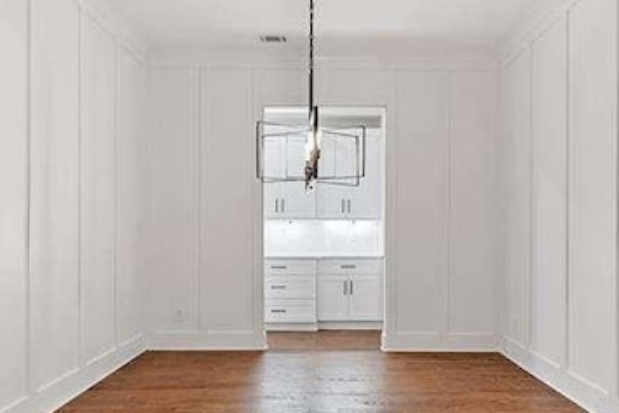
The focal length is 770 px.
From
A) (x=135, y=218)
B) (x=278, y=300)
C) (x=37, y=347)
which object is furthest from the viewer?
(x=278, y=300)

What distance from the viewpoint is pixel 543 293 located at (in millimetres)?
5758

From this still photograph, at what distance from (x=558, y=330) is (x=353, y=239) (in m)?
4.59

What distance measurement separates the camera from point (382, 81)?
7.33 metres

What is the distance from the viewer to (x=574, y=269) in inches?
197

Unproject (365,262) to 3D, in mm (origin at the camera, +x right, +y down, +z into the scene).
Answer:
(664, 665, 9104)

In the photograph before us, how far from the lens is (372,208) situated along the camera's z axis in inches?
373

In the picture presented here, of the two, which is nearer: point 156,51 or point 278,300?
point 156,51

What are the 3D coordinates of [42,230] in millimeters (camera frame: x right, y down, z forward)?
(-1555, 144, 4513)

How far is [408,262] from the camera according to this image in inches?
284

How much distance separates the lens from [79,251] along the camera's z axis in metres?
5.21

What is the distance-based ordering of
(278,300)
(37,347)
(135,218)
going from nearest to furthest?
(37,347) → (135,218) → (278,300)

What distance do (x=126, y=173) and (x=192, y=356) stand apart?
1730 mm

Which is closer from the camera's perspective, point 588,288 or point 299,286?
point 588,288

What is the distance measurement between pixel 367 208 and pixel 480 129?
8.26 ft

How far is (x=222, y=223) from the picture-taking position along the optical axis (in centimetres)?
729

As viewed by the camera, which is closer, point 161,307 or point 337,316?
point 161,307

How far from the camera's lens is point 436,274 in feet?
23.7

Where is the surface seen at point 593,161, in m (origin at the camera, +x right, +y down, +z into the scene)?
(1.73, -0.27, 4.66)

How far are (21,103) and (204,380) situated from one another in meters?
2.50

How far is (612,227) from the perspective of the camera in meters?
4.34

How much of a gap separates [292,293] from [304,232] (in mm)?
1096

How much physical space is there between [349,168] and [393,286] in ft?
8.36
